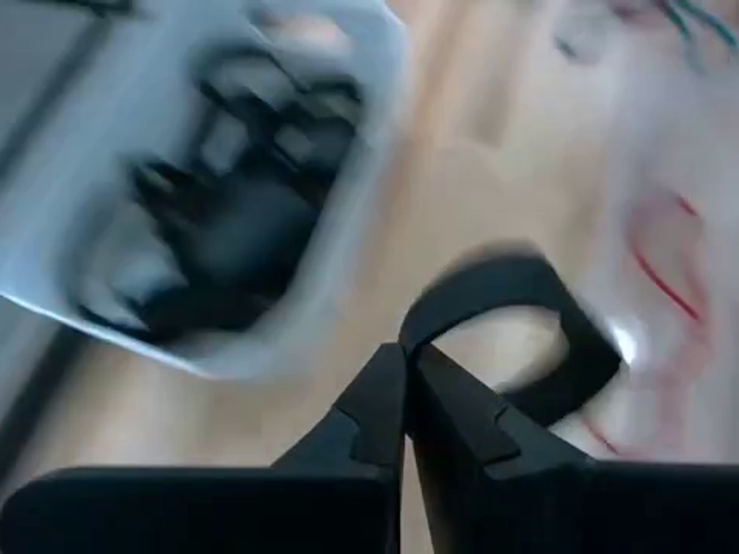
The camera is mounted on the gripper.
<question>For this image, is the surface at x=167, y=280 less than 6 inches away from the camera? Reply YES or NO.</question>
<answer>NO</answer>
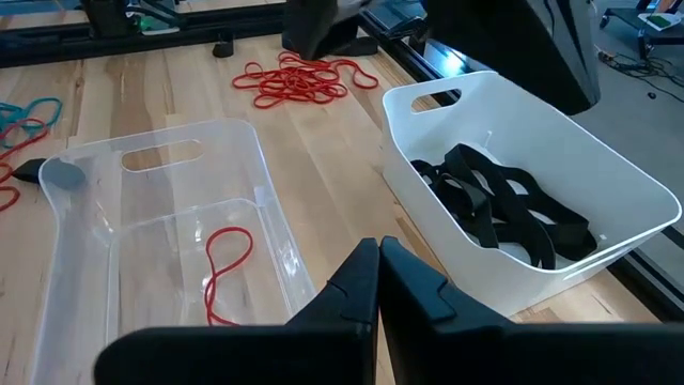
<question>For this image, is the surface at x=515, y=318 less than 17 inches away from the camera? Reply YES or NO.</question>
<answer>YES</answer>
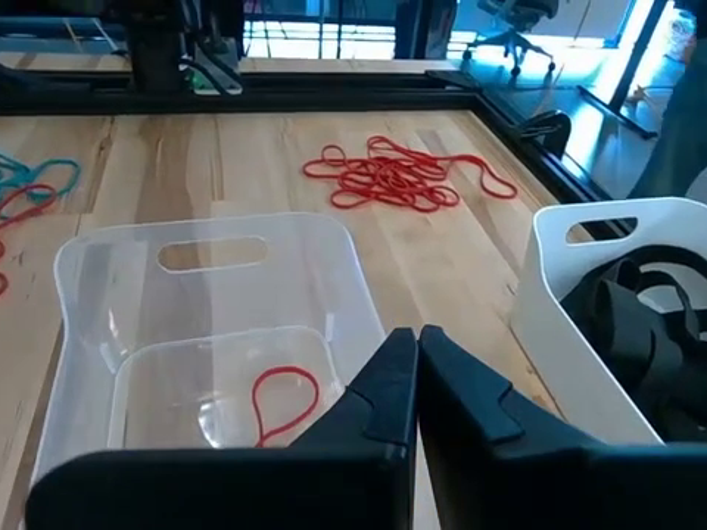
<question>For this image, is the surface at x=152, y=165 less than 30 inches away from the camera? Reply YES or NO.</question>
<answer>YES</answer>
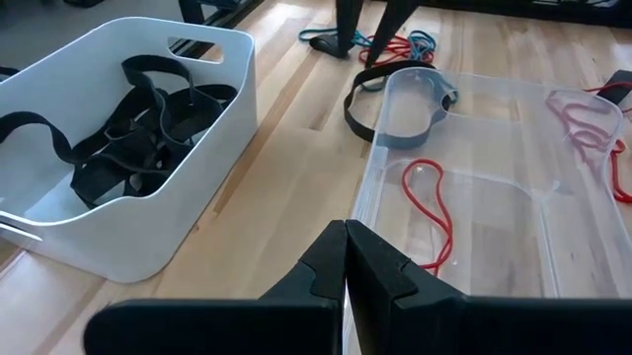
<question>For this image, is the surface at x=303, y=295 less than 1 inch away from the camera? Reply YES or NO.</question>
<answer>NO</answer>
